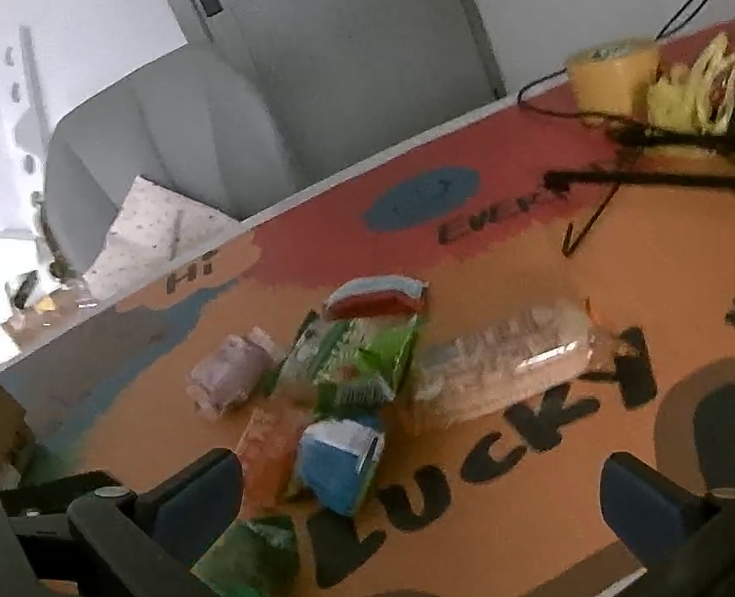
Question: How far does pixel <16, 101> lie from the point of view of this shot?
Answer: 169.5 centimeters.

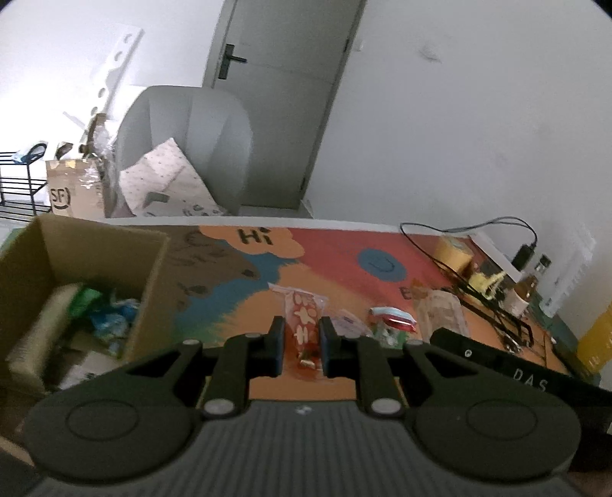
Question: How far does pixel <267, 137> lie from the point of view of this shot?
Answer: 179.9 centimeters.

